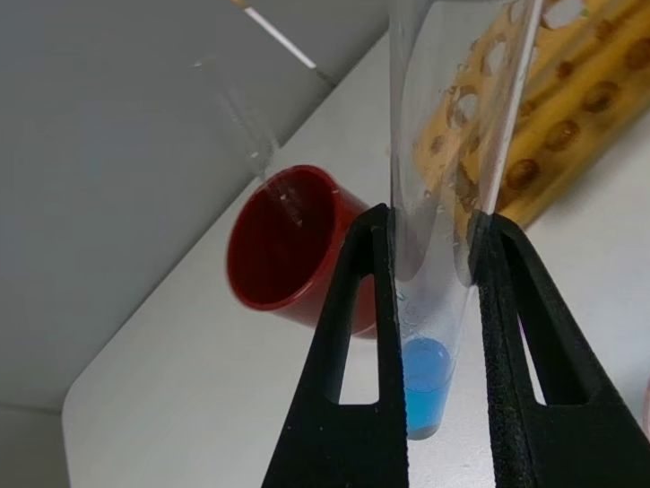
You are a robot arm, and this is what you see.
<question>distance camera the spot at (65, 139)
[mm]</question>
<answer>430 millimetres</answer>
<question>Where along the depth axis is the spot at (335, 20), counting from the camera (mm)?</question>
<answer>450 millimetres</answer>
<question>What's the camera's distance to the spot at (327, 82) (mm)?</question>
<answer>483 millimetres</answer>
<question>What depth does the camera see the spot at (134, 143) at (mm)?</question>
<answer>452 millimetres</answer>
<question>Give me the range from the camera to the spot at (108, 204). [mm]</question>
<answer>475 millimetres</answer>
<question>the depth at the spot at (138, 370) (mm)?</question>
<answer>515 millimetres</answer>
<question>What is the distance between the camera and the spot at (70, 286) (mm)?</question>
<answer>510 millimetres</answer>
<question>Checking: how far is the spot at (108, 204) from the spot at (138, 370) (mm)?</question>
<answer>147 millimetres</answer>
